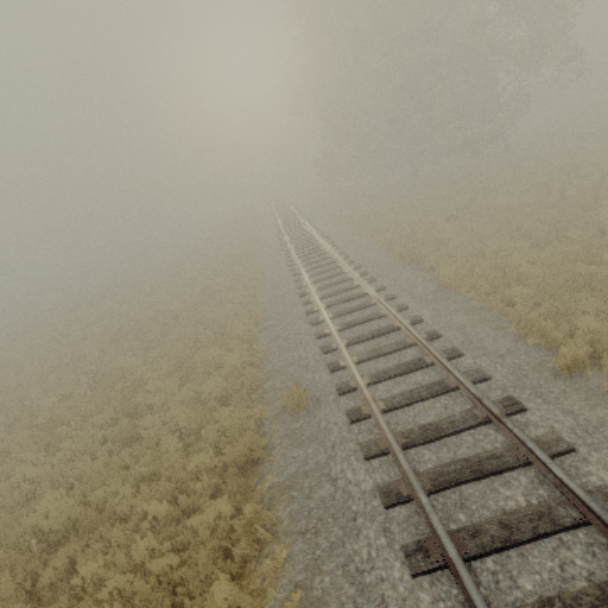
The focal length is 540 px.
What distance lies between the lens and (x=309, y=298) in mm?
18317

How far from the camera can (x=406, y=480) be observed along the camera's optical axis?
734 centimetres

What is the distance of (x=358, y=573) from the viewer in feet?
20.6

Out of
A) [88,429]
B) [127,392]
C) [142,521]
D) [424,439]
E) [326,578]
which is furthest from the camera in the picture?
[127,392]

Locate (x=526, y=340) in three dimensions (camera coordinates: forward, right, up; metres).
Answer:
(10.85, 4.23, -0.73)

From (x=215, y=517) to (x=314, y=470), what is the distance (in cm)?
196

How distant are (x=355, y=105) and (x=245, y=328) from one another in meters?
30.2

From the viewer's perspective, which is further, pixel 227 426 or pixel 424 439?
pixel 227 426

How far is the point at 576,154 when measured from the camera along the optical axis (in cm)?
2872

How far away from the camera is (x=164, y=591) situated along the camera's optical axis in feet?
25.0

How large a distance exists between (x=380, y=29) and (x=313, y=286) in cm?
2622

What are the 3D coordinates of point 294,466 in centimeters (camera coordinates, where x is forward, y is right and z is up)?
(889, -19, -273)

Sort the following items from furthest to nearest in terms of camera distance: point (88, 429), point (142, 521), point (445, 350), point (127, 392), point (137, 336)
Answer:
1. point (137, 336)
2. point (127, 392)
3. point (88, 429)
4. point (445, 350)
5. point (142, 521)

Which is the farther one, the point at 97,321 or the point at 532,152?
the point at 532,152

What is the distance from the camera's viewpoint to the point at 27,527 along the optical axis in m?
9.62

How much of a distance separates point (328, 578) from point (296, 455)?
2986mm

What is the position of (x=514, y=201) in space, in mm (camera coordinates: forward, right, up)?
(23750, 8665, 4204)

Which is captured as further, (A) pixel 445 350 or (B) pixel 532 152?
(B) pixel 532 152

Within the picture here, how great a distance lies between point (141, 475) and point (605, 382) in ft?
28.2

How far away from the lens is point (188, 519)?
927 cm
